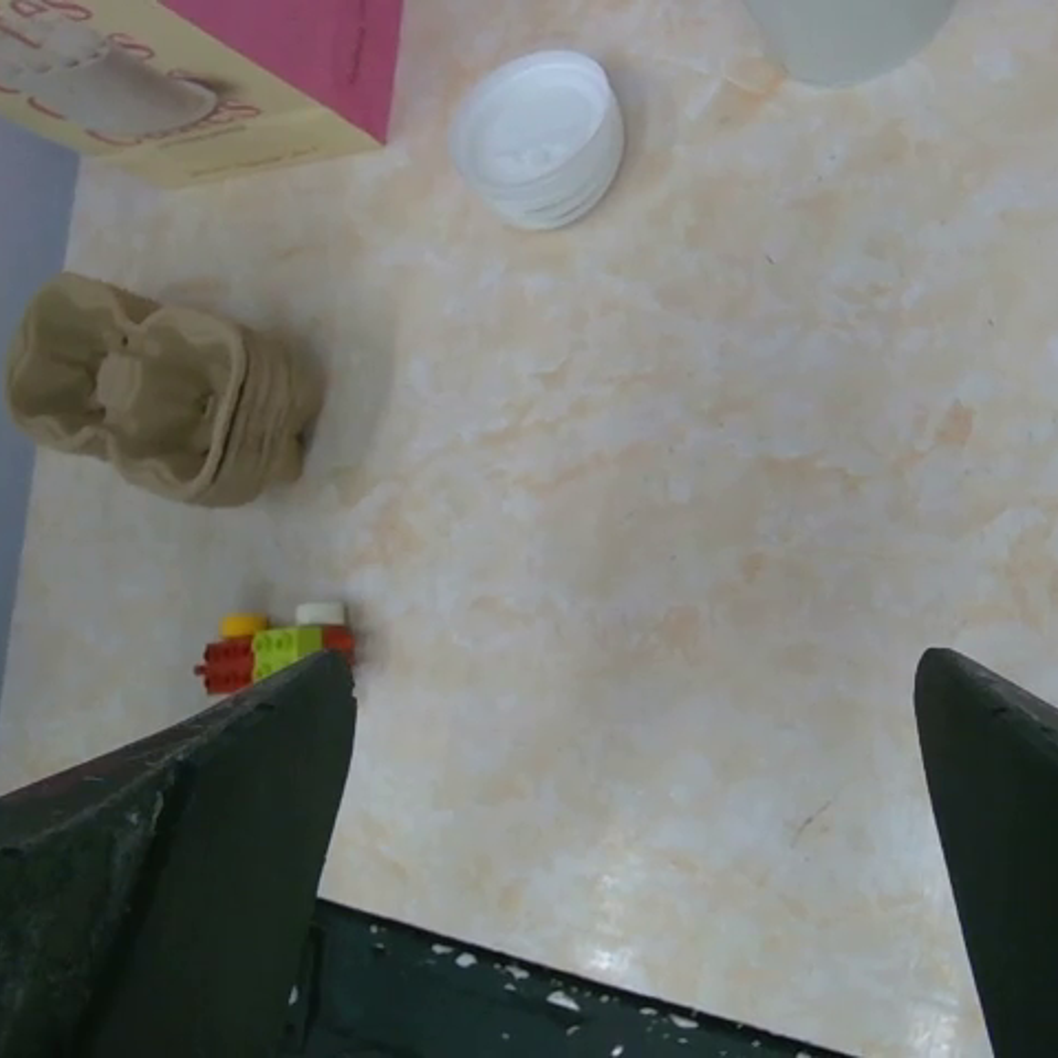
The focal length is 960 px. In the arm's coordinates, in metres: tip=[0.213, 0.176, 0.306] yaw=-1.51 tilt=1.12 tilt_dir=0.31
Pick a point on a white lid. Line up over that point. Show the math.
White lid: pixel (532, 111)
Going straight down, the gripper lands at: (957, 700)
Offset right in the image ~ -0.193 m
Offset up in the image ~ 0.310 m
Image right, in the arm's axes = (cos(yaw), sin(yaw)) = (cos(-1.51), sin(-1.51)) = (0.061, -0.998)
Image up, in the arm's axes = (-sin(yaw), cos(yaw)) = (0.998, 0.061)
Move = offset right * image right + offset up * image up = -0.193 * (0.061, -0.998) + 0.310 * (0.998, 0.061) = (0.298, 0.212) m
Goal = tip + move = (0.213, 0.176) + (0.298, 0.212) = (0.511, 0.388) m
Length of the move = sqrt(0.298**2 + 0.212**2) = 0.366 m
Lined up to begin with (within 0.02 m)? 0.366 >= 0.02, so no
